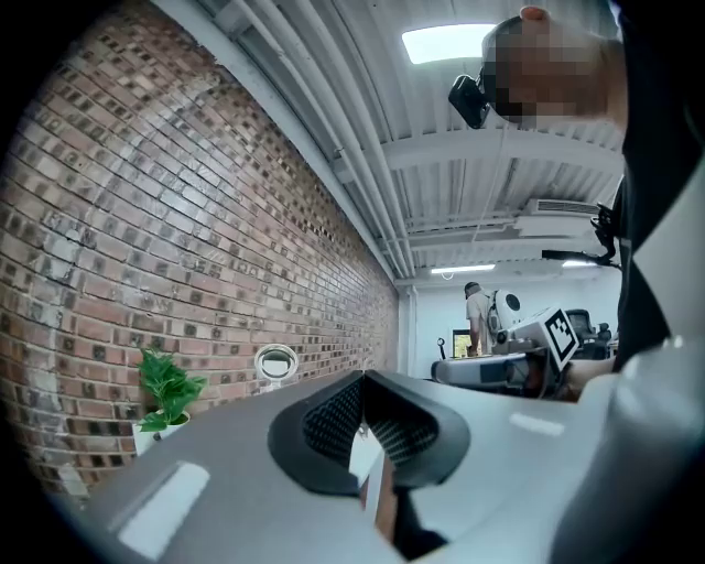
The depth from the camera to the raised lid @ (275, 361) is 46 cm.
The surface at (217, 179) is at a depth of 53 cm.
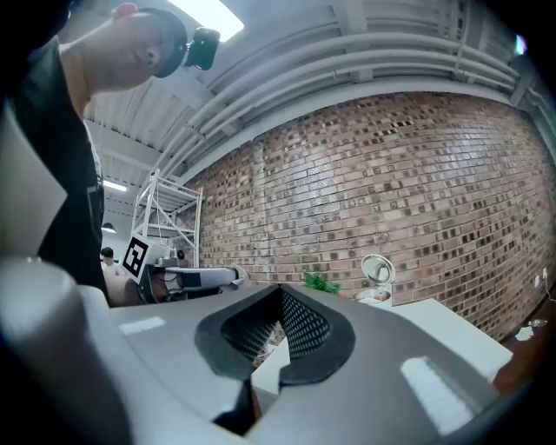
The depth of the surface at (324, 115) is 95 cm.
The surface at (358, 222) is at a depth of 72 cm.
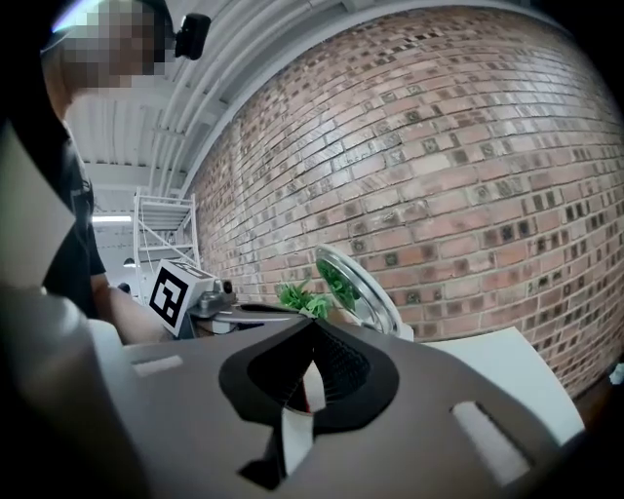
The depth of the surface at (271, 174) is 67 cm.
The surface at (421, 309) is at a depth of 36 cm.
